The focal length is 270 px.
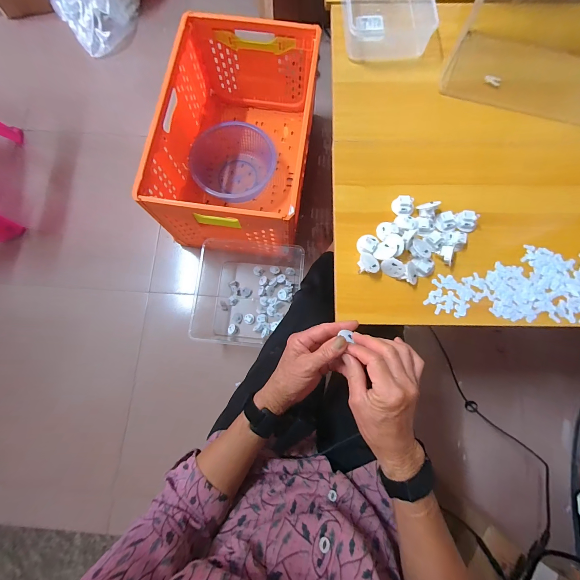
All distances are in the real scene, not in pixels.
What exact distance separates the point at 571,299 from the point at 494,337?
1.883 feet

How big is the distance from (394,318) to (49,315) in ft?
4.028

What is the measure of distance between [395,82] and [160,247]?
837 millimetres

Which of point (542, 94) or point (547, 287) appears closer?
point (547, 287)

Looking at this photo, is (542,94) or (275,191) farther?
(275,191)

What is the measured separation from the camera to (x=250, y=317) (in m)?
0.885

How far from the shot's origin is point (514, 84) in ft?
1.508

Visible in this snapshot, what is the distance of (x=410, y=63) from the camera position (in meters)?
0.476

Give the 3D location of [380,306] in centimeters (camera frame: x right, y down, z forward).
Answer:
(13.0, 2.4, 39.2)

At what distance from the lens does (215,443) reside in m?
0.379

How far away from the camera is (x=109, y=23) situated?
3.433ft

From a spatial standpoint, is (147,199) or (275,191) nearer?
(147,199)

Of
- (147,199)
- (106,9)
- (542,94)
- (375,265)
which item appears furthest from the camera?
(106,9)

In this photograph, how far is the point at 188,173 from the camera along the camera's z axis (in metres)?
0.919

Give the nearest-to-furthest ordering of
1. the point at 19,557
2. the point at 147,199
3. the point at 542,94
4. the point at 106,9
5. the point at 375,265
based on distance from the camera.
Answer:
the point at 375,265 < the point at 542,94 < the point at 147,199 < the point at 19,557 < the point at 106,9

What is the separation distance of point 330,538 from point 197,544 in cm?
16.4

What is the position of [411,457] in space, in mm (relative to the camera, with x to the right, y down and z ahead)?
(135, 186, 303)

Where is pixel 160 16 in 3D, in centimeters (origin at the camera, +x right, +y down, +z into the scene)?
(-51.1, -107.8, 107.1)

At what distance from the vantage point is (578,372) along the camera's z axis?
2.718 ft

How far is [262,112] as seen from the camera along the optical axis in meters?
1.043

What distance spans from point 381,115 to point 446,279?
30.4cm

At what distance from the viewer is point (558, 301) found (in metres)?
0.392

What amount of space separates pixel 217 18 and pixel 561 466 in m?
1.635
